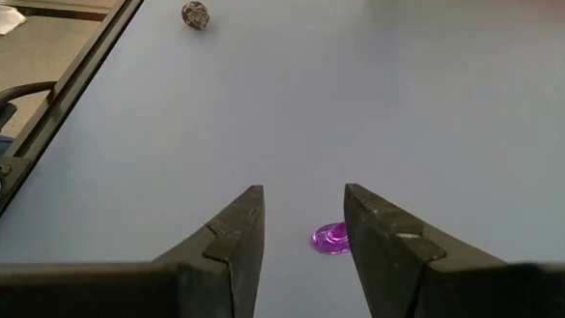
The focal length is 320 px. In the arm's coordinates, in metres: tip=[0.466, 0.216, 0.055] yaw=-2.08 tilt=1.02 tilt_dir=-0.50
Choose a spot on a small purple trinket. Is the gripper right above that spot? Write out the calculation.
Small purple trinket: at (332, 238)
Spot straight below the gripper: (299, 251)
Offset right in the picture ≈ 0.015 m
Offset up in the picture ≈ 0.005 m
Picture right, in the arm's axes = (cos(yaw), sin(yaw)) = (cos(-2.08), sin(-2.08)) = (-0.487, -0.873)
Picture up, in the arm's axes = (-sin(yaw), cos(yaw)) = (0.873, -0.487)
Move = offset right × picture right + offset up × picture up = 0.015 × (-0.487, -0.873) + 0.005 × (0.873, -0.487) = (-0.003, -0.016) m
Target = tip + move = (0.466, 0.216) + (-0.003, -0.016) = (0.463, 0.200) m
Distance to move = √((-0.003)² + (-0.016)²) = 0.016 m
Lined up (within 0.02 m)? 0.016 < 0.02, so yes
